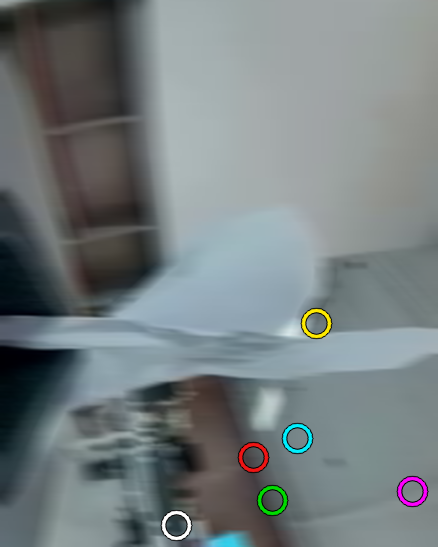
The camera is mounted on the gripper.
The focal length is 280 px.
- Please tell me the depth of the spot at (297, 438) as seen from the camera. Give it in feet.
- Around 11.9 feet
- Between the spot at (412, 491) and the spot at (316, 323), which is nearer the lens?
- The spot at (412, 491)
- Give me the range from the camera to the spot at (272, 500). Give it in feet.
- Around 12.6 feet
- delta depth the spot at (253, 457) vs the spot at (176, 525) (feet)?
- Around 8.6 feet
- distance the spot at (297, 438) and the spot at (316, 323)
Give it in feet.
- Around 6.6 feet
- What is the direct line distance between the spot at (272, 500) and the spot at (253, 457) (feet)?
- Around 2.8 feet
